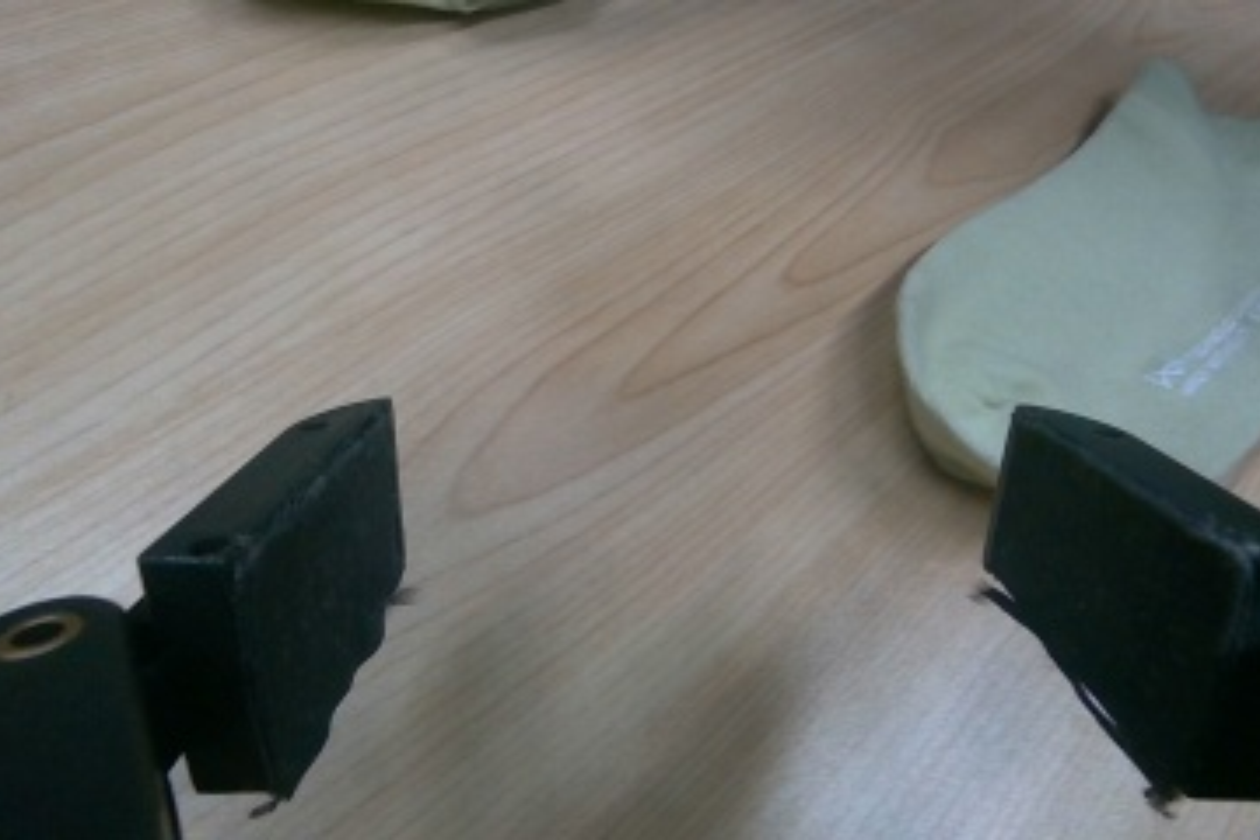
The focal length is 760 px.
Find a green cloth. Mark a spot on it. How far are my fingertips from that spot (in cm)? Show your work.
Where the fingertips would meet: pixel (691, 471), depth ≈ 11.4 cm
Green cloth: pixel (1135, 302), depth ≈ 18.0 cm
Forward = object depth - fingertip depth = 18.0 - 11.4 = 6.6 cm
Right of the fingertips ≈ 11.2 cm
Down from the fingertips ≈ -3.6 cm
Distance = √(forward² + right² + down²) = √(6.6² + 11.2² + (-3.6)²) = 13.5 cm
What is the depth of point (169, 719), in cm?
6.5
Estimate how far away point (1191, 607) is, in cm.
6.7
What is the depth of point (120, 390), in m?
0.131
